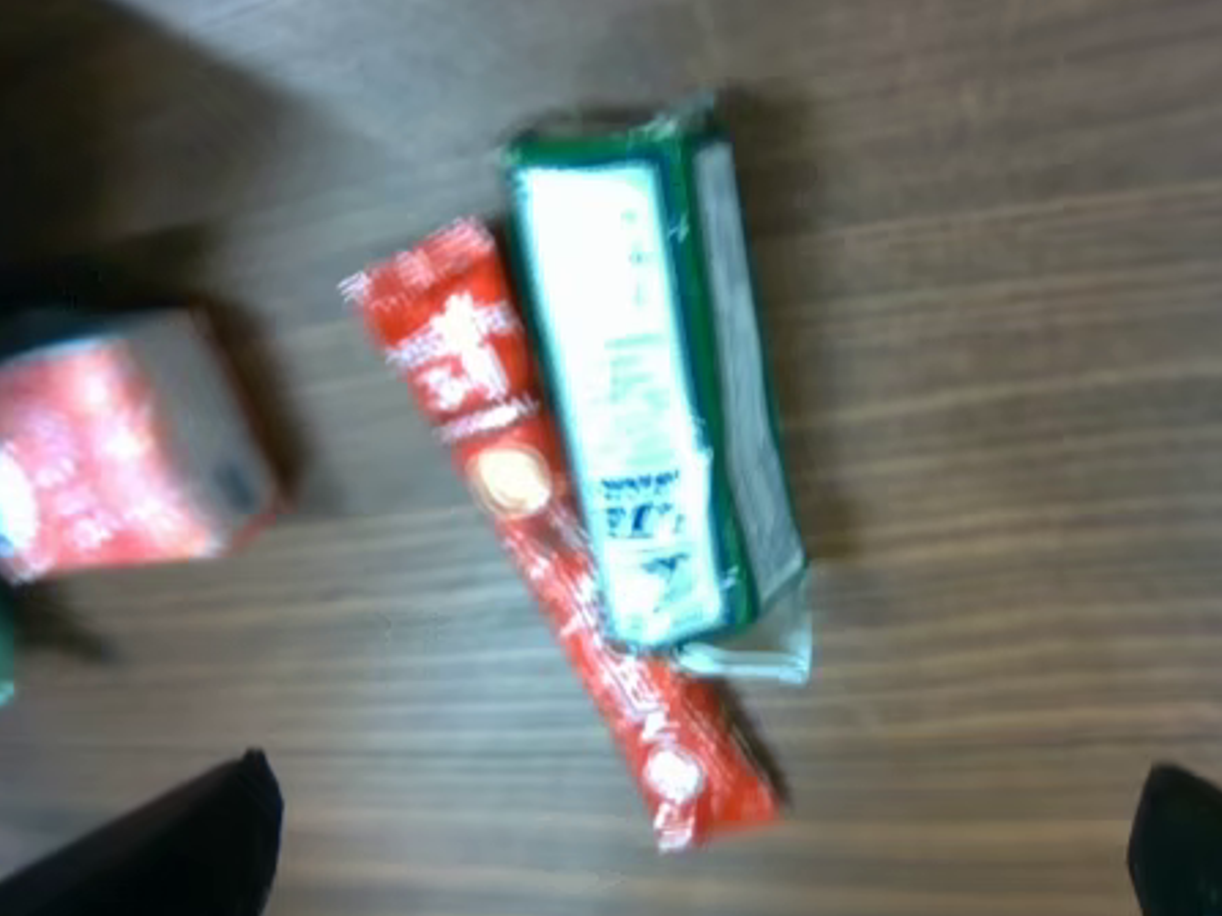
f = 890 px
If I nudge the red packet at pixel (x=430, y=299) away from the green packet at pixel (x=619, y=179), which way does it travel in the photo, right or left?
left
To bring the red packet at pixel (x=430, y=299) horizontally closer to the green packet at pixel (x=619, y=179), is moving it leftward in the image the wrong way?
yes
